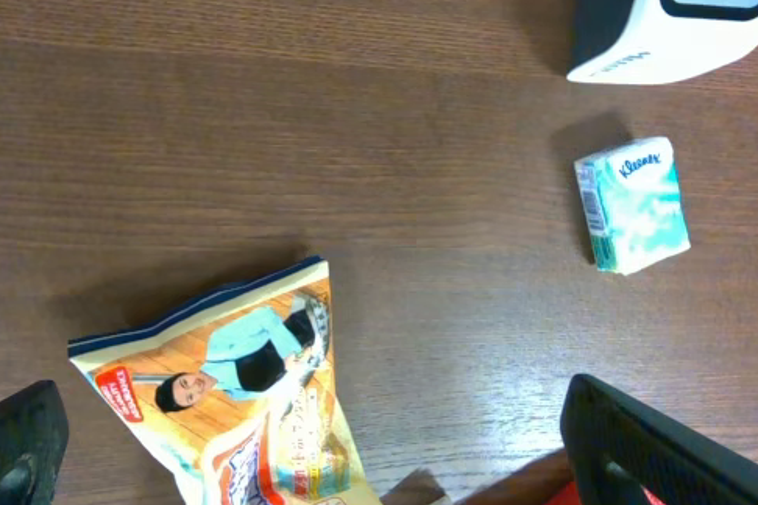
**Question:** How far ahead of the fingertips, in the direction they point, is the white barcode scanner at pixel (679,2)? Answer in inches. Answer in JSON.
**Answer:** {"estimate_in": 8.0}

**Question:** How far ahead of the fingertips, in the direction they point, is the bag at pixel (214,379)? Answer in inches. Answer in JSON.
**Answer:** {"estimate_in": 4.6}

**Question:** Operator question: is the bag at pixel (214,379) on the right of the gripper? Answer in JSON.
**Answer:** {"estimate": false}

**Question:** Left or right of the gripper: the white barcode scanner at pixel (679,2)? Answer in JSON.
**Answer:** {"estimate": "right"}

